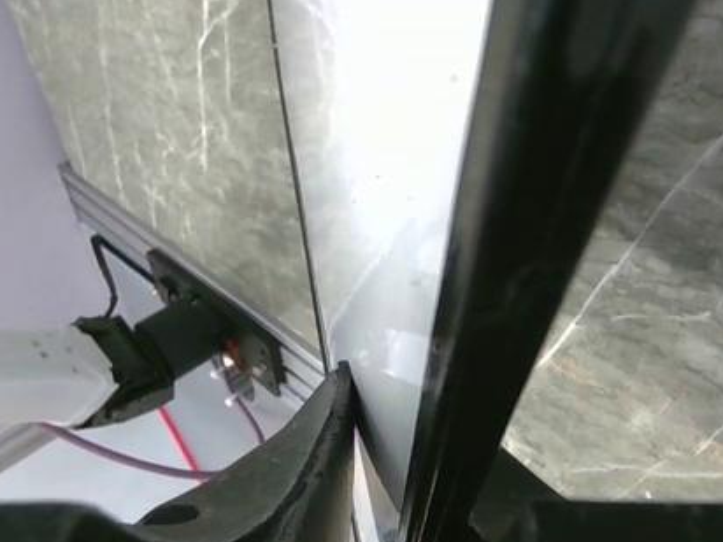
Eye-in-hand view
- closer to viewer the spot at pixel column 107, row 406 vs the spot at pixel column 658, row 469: spot at pixel column 658, row 469
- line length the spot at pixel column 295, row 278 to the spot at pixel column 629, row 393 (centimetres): 26.6
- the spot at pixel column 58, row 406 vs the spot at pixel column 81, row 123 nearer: spot at pixel column 58, row 406
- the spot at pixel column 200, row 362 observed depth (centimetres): 63.8
